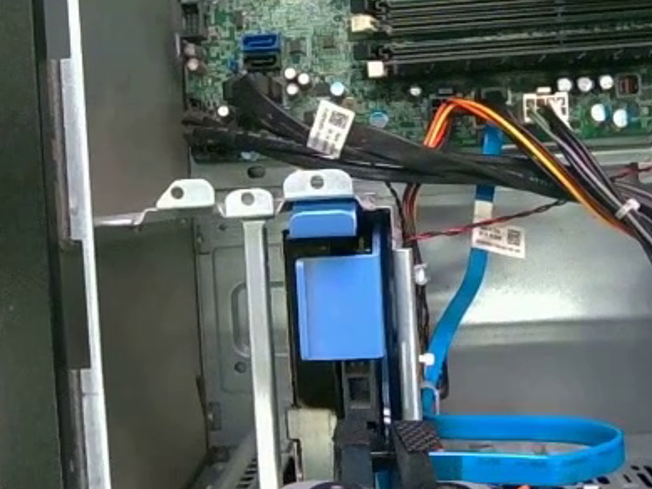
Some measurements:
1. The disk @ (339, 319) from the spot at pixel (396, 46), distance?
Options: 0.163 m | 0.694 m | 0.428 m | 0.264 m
0.163 m
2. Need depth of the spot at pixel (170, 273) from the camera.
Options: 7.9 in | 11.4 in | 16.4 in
11.4 in
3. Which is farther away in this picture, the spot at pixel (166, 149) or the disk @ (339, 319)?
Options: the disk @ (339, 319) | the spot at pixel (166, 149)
the spot at pixel (166, 149)
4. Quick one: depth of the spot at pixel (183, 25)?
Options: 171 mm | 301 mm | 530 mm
301 mm
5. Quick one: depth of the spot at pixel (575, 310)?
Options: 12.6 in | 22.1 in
12.6 in
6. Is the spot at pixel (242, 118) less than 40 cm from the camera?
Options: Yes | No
Yes
